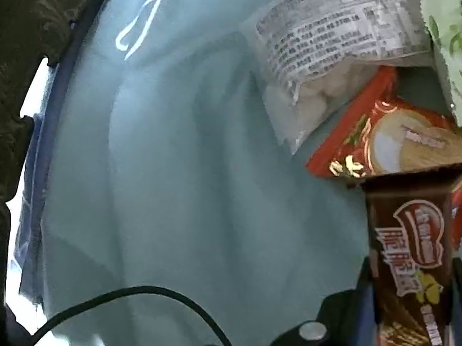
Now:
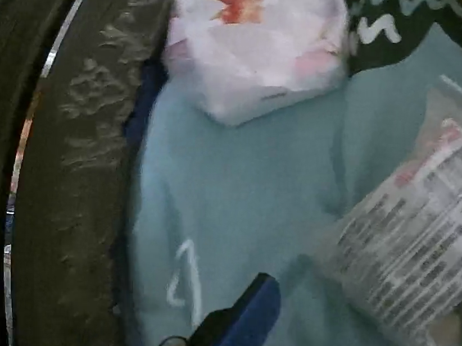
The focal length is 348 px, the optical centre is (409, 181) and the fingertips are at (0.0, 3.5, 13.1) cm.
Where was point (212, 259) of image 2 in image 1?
[168, 19]
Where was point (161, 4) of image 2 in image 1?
out of view
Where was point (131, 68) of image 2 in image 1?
out of view
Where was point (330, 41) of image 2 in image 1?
out of view
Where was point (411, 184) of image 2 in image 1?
out of view
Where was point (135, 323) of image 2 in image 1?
[80, 47]
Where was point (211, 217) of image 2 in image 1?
out of view
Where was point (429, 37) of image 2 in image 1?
out of view
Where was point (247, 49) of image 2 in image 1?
out of view
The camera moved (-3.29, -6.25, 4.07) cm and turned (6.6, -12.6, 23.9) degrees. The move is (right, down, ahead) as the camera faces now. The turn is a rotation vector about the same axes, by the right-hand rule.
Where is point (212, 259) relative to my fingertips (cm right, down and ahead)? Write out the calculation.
Match in image 1: (168, 19)
Lens distortion: too large to triangulate
Estimated depth ~ 16.0 cm
Right of the camera ~ -10.5 cm
Down from the camera ~ 4.2 cm
From the fingertips = (right, down, depth) - fingertips = (-10.5, 4.2, 16.0) - (0.0, 3.5, 13.1) = (-10.5, 0.7, 2.9) cm
Between the fingers? no
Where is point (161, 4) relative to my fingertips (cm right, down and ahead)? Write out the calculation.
Match in image 1: out of view, so can't triangulate
Estimated depth ~ 16.8 cm
Right of the camera ~ -17.0 cm
Down from the camera ~ -12.1 cm
From the fingertips = (right, down, depth) - fingertips = (-17.0, -12.1, 16.8) - (0.0, 3.5, 13.1) = (-17.0, -15.6, 3.7) cm
Between the fingers? no
